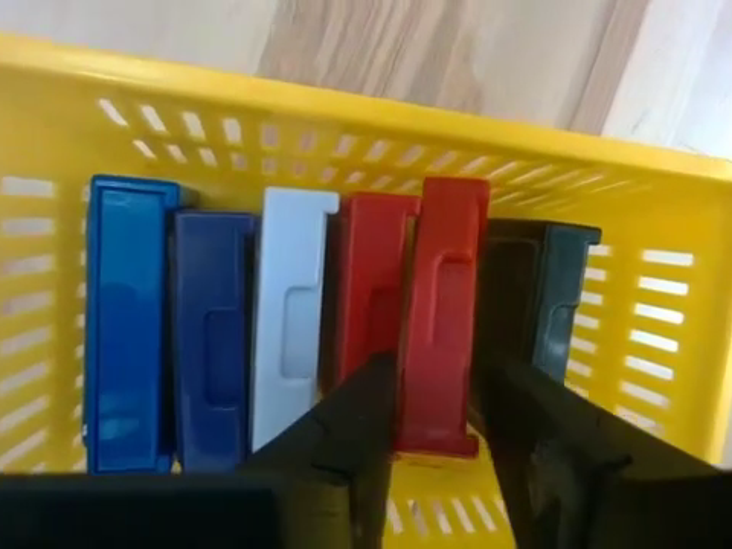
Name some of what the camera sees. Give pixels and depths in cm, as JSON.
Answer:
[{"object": "red clip", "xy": [439, 313], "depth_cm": 8.7}, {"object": "yellow tray", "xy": [699, 290], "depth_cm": 10.8}]

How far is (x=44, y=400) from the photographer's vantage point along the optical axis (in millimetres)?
102

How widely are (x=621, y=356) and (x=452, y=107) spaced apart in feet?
0.28

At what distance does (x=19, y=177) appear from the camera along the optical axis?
0.289 ft

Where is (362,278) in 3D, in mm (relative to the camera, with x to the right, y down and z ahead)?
(-1, 1, 96)

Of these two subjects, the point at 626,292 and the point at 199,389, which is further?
the point at 626,292

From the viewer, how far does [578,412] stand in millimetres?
72

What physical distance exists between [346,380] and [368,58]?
95 millimetres

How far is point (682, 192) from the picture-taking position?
0.341 feet

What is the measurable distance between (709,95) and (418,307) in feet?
0.48

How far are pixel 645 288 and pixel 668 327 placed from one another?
0.01m

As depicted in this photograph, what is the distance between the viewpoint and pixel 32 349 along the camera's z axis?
0.10 meters

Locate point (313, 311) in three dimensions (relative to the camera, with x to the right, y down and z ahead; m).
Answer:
(-0.010, 0.007, 0.099)

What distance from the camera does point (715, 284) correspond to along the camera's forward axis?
10.5cm

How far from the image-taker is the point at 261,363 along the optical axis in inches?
3.92

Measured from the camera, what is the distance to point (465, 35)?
0.14 metres

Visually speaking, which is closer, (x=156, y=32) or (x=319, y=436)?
(x=319, y=436)

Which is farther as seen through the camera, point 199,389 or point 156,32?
point 156,32
